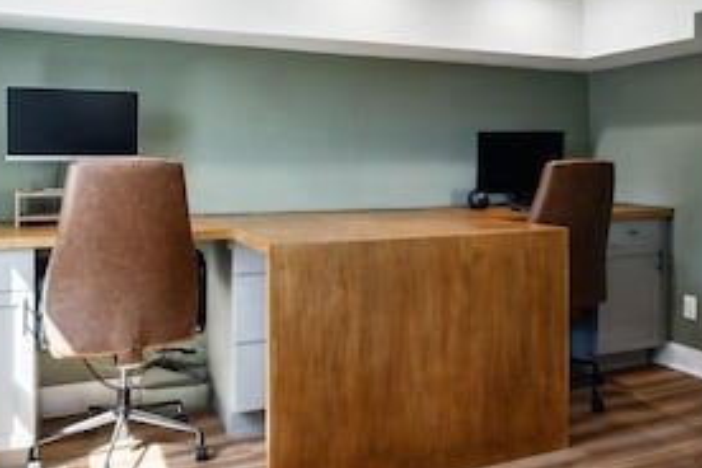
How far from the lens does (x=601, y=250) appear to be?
324 centimetres

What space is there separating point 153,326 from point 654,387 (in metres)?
2.59

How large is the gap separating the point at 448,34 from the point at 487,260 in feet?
4.88

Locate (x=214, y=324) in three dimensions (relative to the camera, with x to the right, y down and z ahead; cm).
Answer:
(-64, 42, 352)

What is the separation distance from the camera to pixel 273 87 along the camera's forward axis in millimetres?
3792

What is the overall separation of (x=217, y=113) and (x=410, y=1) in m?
1.17

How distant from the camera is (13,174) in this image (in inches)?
133

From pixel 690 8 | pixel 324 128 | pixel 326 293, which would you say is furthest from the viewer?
pixel 324 128

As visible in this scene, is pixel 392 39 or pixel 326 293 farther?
pixel 392 39

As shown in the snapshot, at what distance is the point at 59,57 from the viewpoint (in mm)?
3406

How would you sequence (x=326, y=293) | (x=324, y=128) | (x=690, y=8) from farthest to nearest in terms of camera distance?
(x=324, y=128), (x=690, y=8), (x=326, y=293)

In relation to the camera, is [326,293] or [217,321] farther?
[217,321]

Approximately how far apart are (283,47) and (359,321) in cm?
176

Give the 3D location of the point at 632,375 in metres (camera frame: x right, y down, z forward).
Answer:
(1.61, 0.79, 3.95)

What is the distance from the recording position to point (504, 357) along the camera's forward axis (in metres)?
2.78

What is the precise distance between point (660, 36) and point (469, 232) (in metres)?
1.65

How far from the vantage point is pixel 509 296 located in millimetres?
2746

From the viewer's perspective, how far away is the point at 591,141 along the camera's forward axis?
4.67 m

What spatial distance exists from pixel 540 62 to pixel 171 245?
2587 millimetres

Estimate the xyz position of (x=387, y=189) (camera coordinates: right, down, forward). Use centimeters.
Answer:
(23, -28, 411)

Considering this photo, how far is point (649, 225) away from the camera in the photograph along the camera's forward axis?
397cm

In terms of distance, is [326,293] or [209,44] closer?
[326,293]

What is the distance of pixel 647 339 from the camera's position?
13.1 ft
